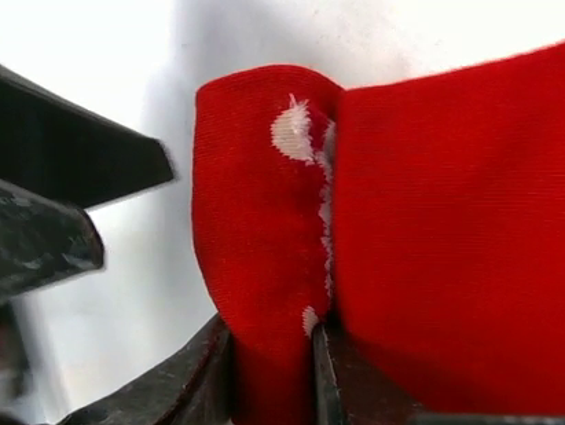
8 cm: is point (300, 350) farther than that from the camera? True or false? True
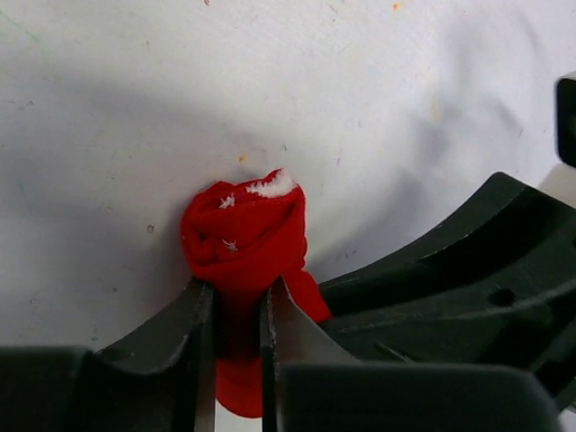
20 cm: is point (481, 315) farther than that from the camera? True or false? False
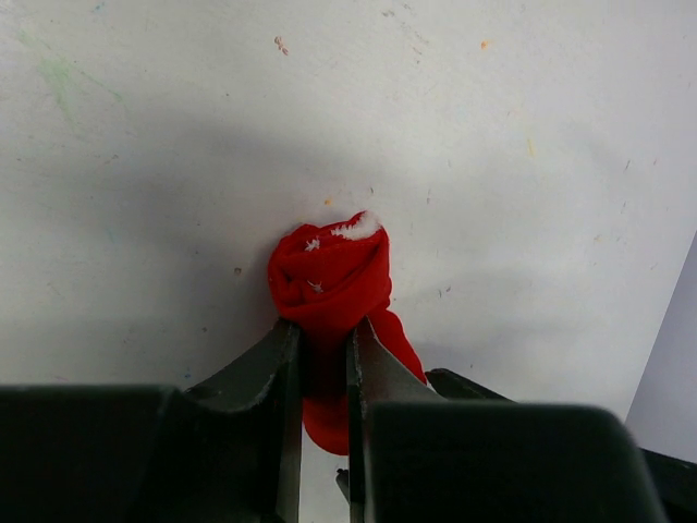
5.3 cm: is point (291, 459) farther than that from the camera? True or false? True
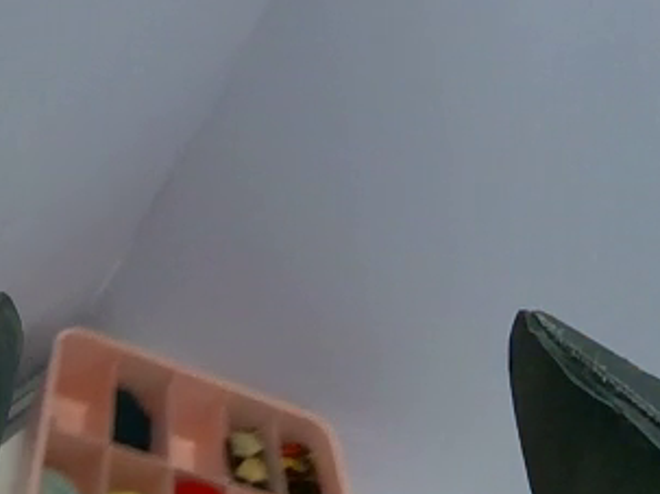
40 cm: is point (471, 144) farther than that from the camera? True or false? True
